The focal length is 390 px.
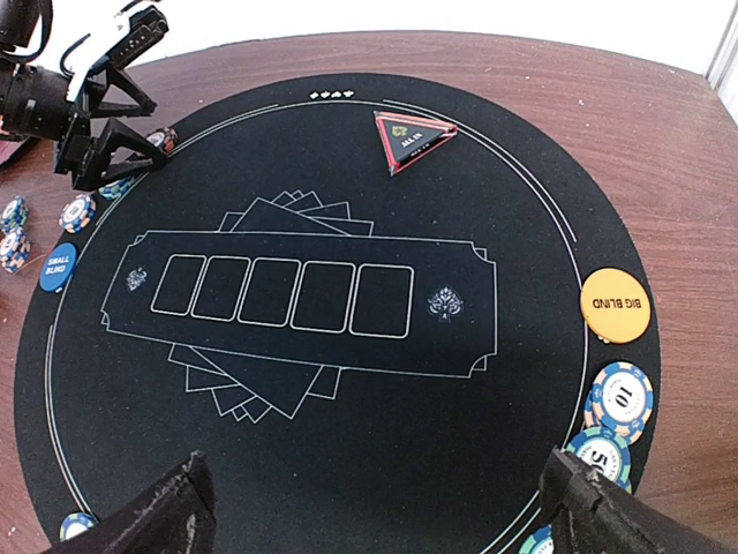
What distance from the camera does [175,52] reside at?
0.47 metres

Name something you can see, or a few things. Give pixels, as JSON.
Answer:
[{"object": "teal chip", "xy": [533, 543]}]

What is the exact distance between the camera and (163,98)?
38.7cm

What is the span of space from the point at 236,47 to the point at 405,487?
0.51 metres

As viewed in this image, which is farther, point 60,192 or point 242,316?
point 60,192

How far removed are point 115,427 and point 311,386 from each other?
0.447 feet

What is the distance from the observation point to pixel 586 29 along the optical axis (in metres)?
0.37

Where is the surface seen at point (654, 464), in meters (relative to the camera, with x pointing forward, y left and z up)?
(0.161, -0.155, -0.106)

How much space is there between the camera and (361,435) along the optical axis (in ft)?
0.62

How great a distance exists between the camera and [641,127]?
0.950 feet

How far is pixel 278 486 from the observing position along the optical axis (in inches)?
7.05

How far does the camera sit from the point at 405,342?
0.699 ft

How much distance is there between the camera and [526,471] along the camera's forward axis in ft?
0.56

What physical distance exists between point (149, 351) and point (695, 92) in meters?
0.60

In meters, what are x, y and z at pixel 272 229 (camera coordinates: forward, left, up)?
(0.262, 0.070, 0.031)

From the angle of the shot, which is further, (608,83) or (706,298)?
(608,83)

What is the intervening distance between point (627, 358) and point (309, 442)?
185 millimetres
